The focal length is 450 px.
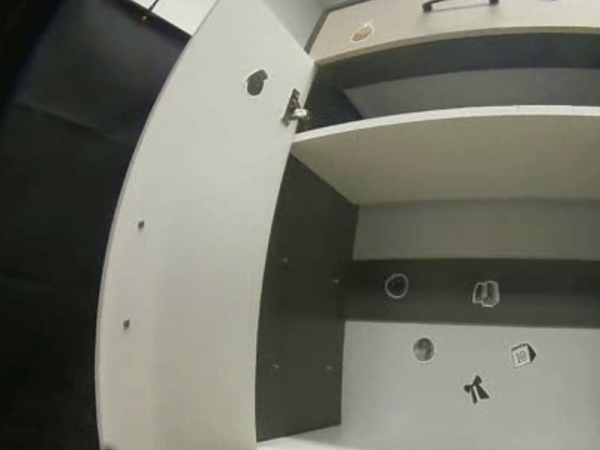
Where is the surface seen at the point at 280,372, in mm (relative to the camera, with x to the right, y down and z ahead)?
(-38, 256, 687)

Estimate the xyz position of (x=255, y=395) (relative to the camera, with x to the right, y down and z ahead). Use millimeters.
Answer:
(-80, 270, 625)

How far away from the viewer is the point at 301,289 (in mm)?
765

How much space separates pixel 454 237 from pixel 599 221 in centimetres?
27.5

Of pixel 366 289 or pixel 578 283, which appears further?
pixel 366 289

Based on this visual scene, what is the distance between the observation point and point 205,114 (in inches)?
22.11

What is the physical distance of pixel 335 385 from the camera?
81.4 cm

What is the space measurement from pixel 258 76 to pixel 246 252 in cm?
30.5

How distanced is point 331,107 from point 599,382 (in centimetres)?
74.0

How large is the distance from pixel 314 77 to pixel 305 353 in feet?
1.798

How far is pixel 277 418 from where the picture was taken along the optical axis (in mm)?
654

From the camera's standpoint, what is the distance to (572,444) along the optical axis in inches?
21.65

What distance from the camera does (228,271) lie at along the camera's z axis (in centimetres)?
61.7

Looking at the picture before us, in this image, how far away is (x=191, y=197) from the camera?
1.839 ft

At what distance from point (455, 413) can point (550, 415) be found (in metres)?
0.177

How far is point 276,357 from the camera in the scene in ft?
2.236

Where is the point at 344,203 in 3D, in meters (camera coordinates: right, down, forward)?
(0.087, -0.045, 0.892)

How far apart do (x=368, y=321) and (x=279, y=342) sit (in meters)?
0.249

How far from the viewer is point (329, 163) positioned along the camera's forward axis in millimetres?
756
